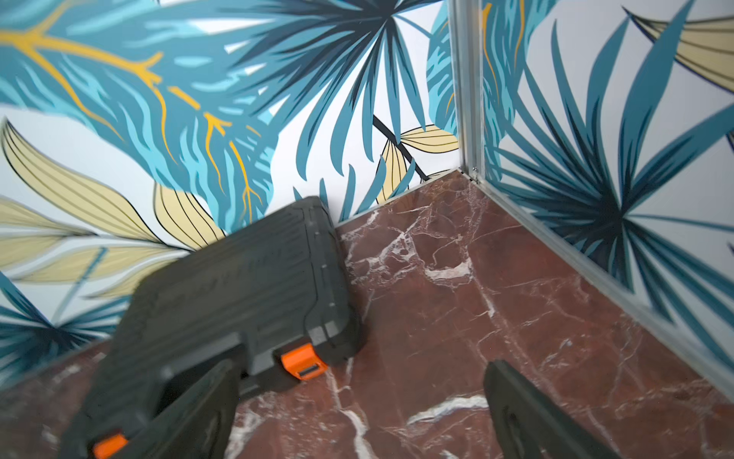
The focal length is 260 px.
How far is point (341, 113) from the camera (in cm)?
43.5
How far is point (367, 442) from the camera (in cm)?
26.5
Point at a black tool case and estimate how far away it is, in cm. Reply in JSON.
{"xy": [250, 301], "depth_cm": 34.2}
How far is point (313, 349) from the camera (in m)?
0.28
